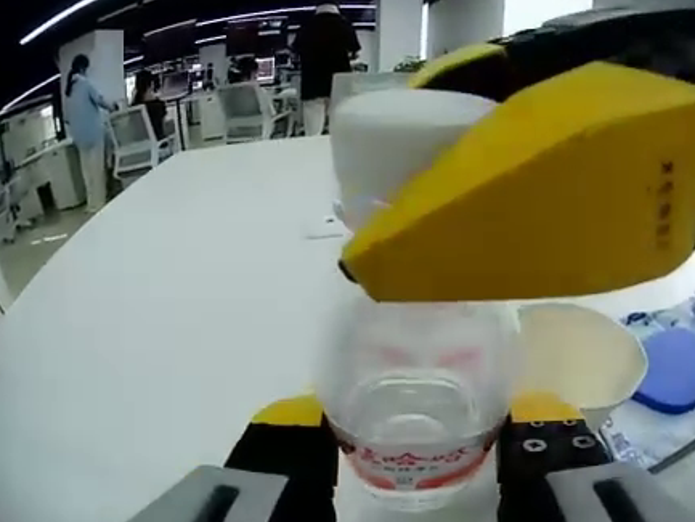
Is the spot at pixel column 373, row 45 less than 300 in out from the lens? yes
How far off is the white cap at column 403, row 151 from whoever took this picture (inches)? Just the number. 1.9
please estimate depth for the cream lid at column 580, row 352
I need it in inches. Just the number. 4.9
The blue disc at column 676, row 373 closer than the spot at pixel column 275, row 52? yes
